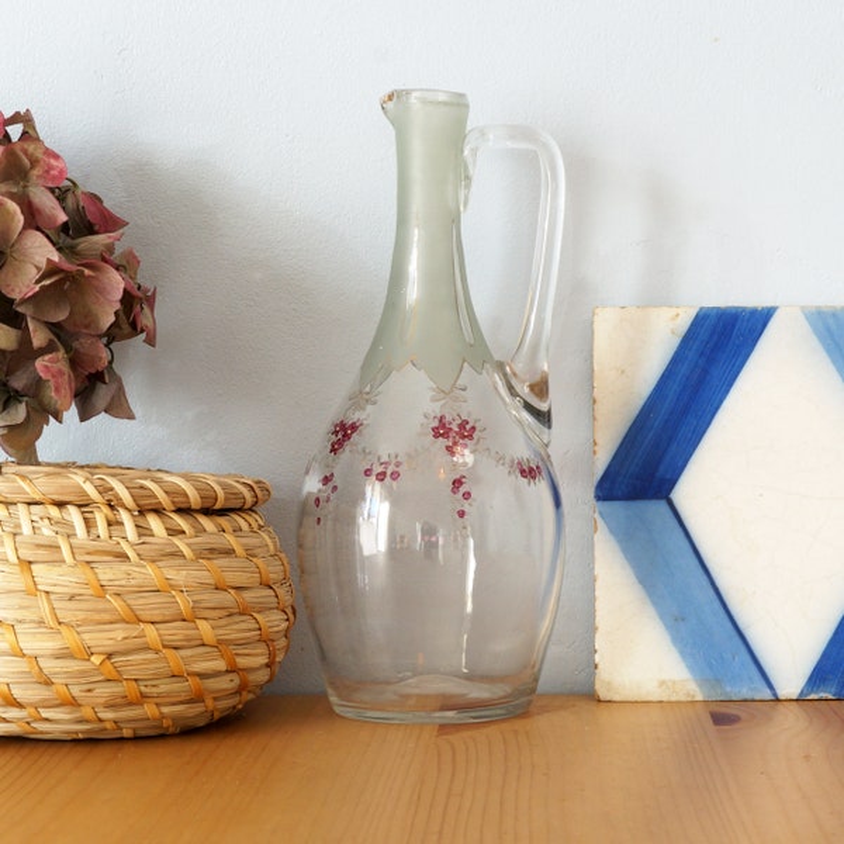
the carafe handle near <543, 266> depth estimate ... 0.697 meters
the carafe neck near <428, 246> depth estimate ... 0.681 meters
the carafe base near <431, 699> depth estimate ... 0.651 meters
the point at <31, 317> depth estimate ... 0.645 meters
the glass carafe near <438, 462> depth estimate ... 0.656 meters
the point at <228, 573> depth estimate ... 0.624 meters
